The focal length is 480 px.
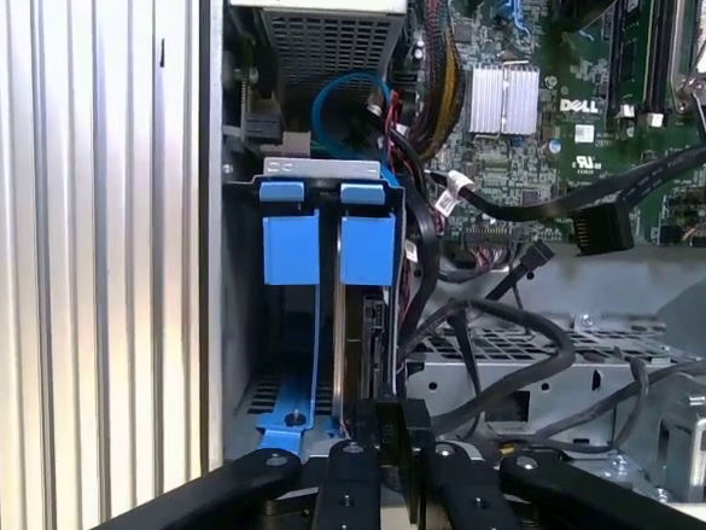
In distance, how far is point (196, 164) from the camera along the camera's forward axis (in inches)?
13.00

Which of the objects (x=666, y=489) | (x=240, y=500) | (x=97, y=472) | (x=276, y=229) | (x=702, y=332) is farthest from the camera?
(x=97, y=472)

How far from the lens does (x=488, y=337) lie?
30.6 centimetres

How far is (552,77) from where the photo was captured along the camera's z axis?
315 mm

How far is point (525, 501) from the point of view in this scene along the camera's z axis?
10.7 centimetres

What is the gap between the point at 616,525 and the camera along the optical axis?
0.09 metres

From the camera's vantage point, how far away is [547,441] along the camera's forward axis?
0.24 metres

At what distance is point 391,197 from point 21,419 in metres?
0.32

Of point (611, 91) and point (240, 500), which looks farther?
point (611, 91)

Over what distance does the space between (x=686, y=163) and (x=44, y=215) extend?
36.8cm

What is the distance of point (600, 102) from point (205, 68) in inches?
10.62

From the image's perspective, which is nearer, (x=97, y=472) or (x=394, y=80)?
(x=394, y=80)

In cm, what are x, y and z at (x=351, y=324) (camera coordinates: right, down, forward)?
(-0.1, 2.4, 19.2)

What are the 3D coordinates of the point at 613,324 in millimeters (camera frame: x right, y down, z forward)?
(190, 43, 347)

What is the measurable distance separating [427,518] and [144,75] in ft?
1.07

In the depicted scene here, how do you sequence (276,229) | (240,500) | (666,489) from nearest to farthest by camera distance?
(240,500) → (276,229) → (666,489)

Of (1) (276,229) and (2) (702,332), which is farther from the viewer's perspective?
(2) (702,332)

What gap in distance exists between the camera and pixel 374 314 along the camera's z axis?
0.628 ft

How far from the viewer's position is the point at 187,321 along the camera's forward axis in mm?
339

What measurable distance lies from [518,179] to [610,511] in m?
0.26

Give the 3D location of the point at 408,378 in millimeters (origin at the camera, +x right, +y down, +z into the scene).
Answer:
(29, 59, 248)

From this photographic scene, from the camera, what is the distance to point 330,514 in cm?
8.6

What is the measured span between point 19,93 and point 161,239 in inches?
5.24
